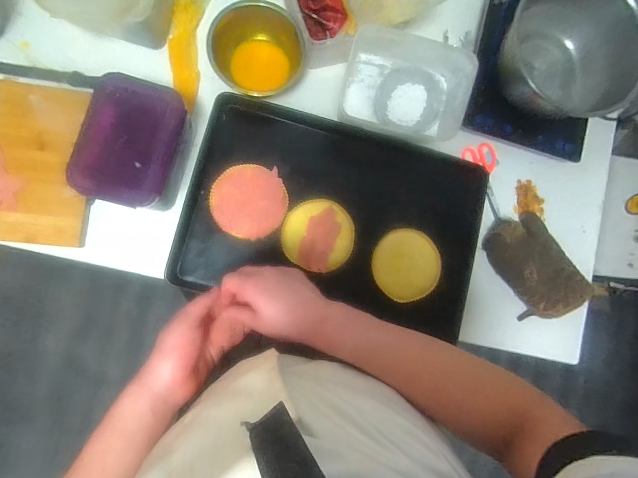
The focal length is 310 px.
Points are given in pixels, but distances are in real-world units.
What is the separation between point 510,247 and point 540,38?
441 mm

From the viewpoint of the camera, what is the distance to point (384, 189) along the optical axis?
648mm

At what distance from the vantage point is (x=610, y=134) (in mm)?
697

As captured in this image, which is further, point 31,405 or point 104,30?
point 31,405

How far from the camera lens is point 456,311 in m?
0.634

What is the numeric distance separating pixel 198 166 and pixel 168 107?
0.117 m

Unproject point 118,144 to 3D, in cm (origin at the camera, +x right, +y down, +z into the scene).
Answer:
(-33.4, -15.8, 51.0)

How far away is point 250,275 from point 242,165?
0.290 meters

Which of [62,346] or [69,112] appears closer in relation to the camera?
[69,112]

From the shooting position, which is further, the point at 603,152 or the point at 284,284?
the point at 603,152

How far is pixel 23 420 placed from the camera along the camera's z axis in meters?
1.413

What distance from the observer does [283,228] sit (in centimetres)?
61.7

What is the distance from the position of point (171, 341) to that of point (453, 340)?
0.529 m

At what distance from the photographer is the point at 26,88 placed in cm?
58.0

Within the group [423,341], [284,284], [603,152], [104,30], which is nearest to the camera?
[423,341]

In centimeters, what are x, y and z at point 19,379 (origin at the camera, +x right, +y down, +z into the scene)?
(-139.6, 65.6, 142.1)

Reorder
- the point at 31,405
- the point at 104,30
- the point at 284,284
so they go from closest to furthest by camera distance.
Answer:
the point at 284,284, the point at 104,30, the point at 31,405

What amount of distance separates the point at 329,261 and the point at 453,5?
63.0 cm

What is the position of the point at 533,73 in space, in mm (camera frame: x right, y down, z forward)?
(460, -356, 654)

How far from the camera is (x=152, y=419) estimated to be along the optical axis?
325 millimetres

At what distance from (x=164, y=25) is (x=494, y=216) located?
0.794 metres

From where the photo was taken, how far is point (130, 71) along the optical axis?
0.732 meters

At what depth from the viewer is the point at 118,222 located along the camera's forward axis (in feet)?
2.043
